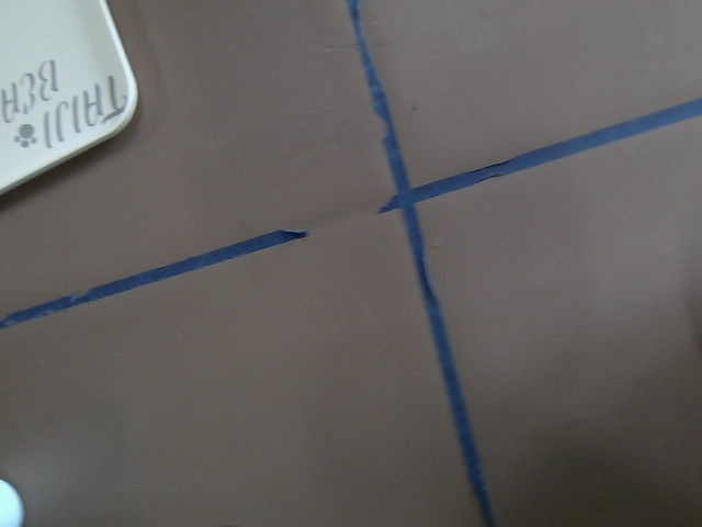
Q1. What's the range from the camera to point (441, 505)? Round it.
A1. 35 centimeters.

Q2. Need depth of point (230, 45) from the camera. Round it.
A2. 38 centimeters.

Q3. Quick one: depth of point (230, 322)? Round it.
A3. 38 centimeters.

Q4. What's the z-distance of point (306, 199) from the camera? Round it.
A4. 36 centimeters.

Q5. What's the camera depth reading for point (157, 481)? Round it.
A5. 39 centimeters.

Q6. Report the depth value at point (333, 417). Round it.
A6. 36 centimeters.

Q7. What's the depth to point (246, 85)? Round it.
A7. 37 centimeters.

